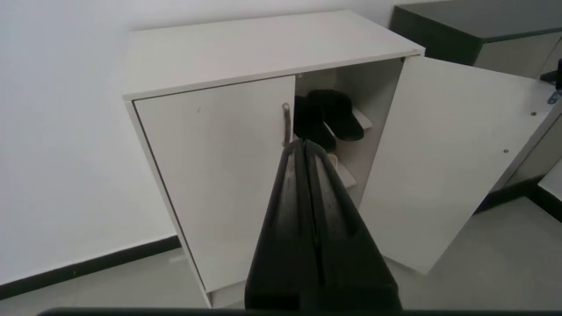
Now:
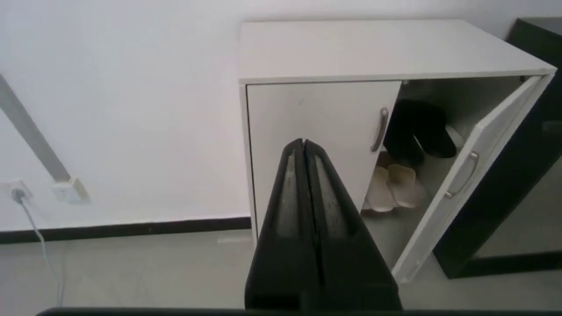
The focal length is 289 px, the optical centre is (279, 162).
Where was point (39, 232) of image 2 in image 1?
out of view
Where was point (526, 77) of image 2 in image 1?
[404, 58]
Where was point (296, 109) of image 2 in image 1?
[195, 117]
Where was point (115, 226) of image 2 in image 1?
[28, 279]
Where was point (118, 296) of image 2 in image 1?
out of view
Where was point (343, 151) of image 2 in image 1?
[256, 151]
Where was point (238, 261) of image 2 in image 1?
[182, 281]
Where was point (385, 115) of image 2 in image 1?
[287, 110]
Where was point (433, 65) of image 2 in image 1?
[322, 56]
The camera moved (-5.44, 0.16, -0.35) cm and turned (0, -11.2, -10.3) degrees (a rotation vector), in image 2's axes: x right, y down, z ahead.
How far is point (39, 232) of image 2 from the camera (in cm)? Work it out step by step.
In image 1: out of view, so can't triangulate
Depth by eye ~ 104.2 cm
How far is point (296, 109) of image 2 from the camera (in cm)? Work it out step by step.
In image 1: (195, 117)
Lens distortion: small
Without the rotation = (195, 117) rotated by (0, 11.2, 10.3) degrees = (262, 110)
Disparity in x = 262 - 296 = -34 px
Pixels from centre = 262 - 279 = -17 px
Depth = (focal length * move right - pixels from centre * move ahead) / disparity = (289 * (-5.44) - (-17) * (-0.35)) / (-34) = (-1572.16 - 5.95) / (-34) = -1578.11 / (-34) = 46.4 cm
